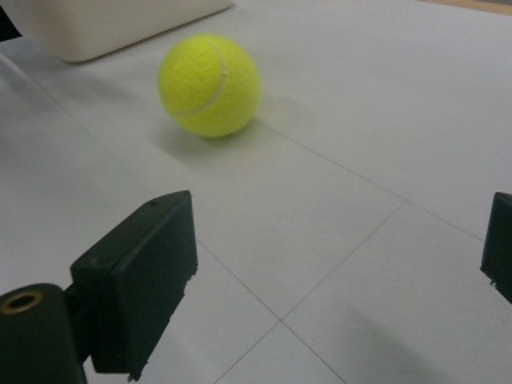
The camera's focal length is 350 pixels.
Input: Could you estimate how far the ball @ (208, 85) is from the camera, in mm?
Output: 207 millimetres
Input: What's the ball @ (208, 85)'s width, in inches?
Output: 2.5 inches
